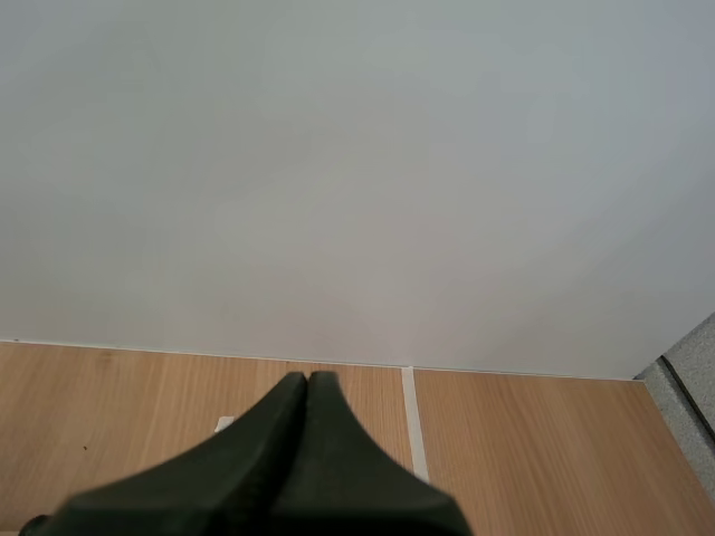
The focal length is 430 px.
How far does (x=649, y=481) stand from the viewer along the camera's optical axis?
390 millimetres

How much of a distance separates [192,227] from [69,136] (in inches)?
3.35

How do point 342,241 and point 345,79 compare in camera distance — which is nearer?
point 345,79

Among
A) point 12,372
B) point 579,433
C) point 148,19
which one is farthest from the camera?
point 579,433

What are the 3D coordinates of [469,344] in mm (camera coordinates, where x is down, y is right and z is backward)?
(68, 103, -408)

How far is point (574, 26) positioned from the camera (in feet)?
0.69

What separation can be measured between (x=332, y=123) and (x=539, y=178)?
135 mm

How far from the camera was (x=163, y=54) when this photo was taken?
0.690 feet

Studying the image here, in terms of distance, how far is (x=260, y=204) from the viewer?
0.28 m

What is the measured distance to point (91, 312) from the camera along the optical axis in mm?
353

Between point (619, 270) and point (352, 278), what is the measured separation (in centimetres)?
21.3

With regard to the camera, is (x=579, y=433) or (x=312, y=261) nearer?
(x=312, y=261)

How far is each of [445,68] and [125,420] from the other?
0.35m

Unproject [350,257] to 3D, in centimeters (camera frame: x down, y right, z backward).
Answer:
(-1.1, -0.7, -31.9)

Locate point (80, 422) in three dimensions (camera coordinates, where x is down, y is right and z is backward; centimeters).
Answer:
(11.9, -22.1, -33.9)

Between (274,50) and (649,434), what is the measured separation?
1.564 ft

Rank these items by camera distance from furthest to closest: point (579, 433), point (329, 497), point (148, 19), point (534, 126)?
point (579, 433), point (534, 126), point (148, 19), point (329, 497)

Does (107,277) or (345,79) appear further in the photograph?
(107,277)

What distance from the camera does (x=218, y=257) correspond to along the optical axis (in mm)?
314

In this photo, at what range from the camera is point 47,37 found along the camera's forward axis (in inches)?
7.98

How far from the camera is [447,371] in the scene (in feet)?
1.43

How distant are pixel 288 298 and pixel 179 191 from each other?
0.12 metres

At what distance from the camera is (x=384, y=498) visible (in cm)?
5.3
